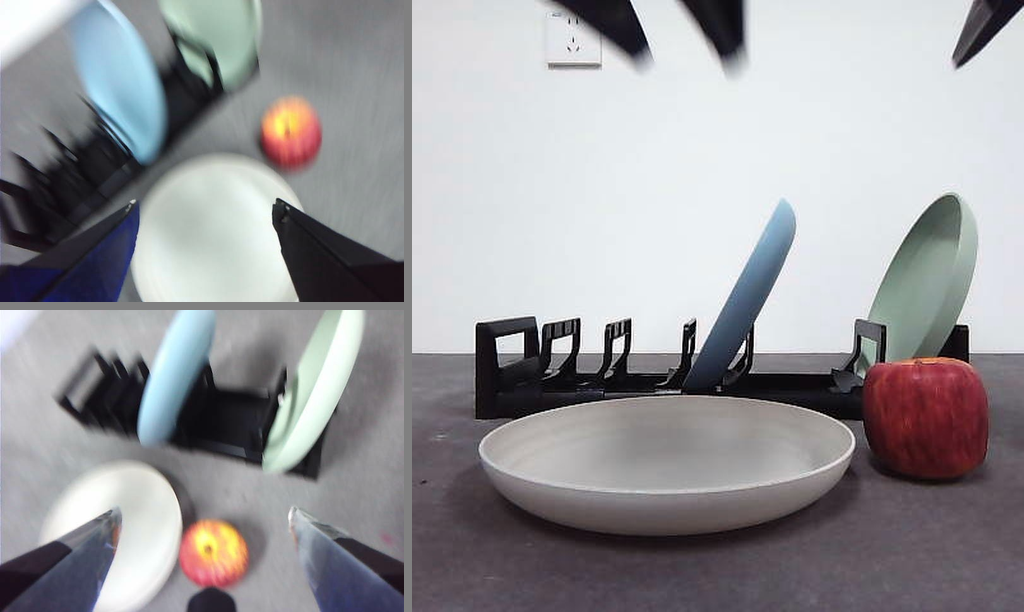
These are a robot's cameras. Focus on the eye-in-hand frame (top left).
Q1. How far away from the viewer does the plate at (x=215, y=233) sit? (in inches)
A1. 13.4 in

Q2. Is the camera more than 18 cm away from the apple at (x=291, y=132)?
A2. Yes

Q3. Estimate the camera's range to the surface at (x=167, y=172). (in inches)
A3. 15.9 in

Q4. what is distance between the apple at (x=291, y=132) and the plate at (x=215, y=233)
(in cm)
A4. 15.1 cm

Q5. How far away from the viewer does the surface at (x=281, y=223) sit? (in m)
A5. 0.120 m

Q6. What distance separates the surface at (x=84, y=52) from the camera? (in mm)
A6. 405 mm

